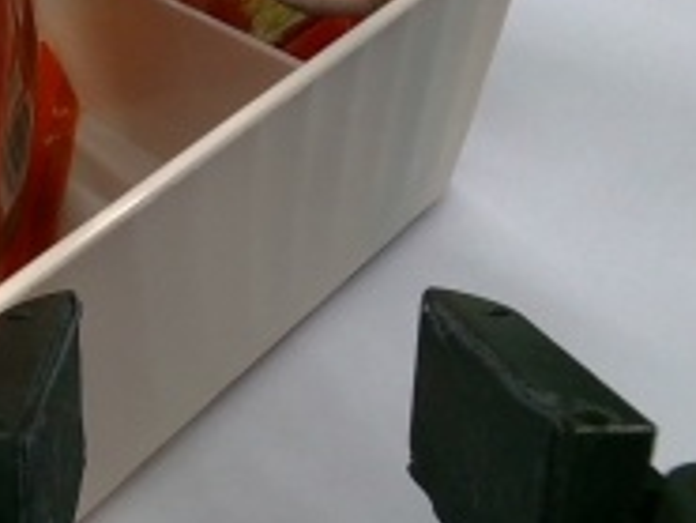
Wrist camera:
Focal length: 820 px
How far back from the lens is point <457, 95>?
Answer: approximately 8.4 in
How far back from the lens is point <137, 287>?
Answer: approximately 5.3 in
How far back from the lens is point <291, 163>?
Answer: approximately 6.2 in
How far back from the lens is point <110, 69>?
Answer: approximately 9.5 in
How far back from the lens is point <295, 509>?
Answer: approximately 7.4 in
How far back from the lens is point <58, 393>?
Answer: approximately 3.0 in
